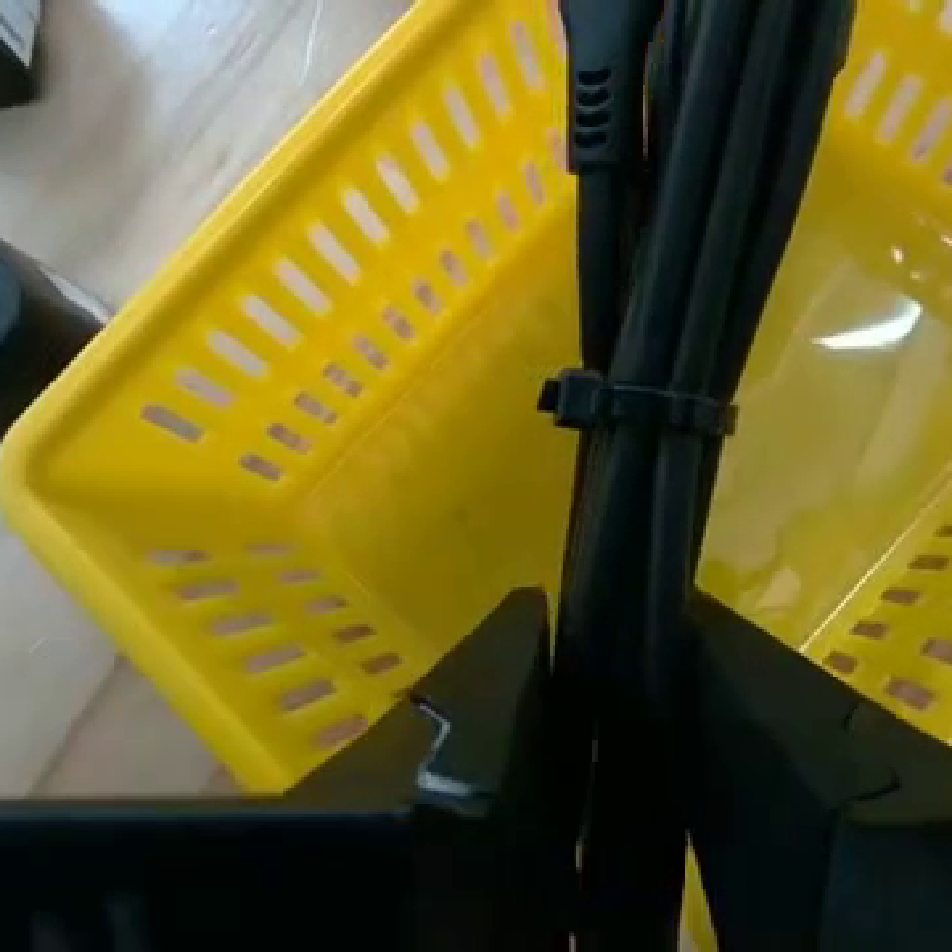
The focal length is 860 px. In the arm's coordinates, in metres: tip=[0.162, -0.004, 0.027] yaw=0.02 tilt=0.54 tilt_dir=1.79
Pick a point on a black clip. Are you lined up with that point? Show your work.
Black clip: pixel (585, 400)
Going straight down, the gripper lands at: (621, 633)
Gap right in the image ≈ -0.003 m
Gap up in the image ≈ 0.023 m
Image right, in the arm's axes = (cos(yaw), sin(yaw)) = (cos(0.02), sin(0.02)) = (1.000, 0.020)
Image up, in the arm's axes = (-sin(yaw), cos(yaw)) = (-0.020, 1.000)
Move = gap right · image right + gap up · image up = -0.003 · (1.000, 0.020) + 0.023 · (-0.020, 1.000) = (-0.003, 0.023) m
Target = tip + move = (0.162, -0.004) + (-0.003, 0.023) = (0.159, 0.019) m
Distance to move = √((-0.003)² + 0.023²) = 0.023 m
Lined up (within 0.02 m)? 0.023 ≥ 0.02, so no
